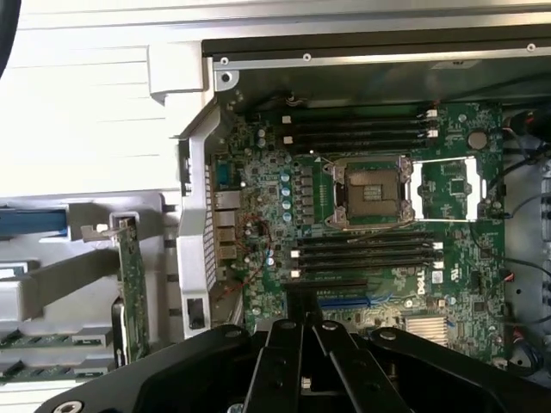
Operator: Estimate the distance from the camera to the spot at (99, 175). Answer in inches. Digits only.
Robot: 14.9
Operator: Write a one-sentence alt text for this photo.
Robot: A black robot gripper hovers over a green motherboard inside an open computer case.
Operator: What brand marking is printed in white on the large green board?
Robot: The Dell name
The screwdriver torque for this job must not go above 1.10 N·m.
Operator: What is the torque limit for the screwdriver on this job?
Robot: 1.10 N·m
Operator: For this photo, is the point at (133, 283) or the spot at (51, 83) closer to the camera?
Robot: point at (133, 283)
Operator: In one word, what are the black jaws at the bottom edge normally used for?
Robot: Grasping
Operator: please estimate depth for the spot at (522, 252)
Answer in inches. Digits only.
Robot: 14.8
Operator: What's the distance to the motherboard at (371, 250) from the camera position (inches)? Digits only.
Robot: 14.1
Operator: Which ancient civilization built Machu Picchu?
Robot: The Inca
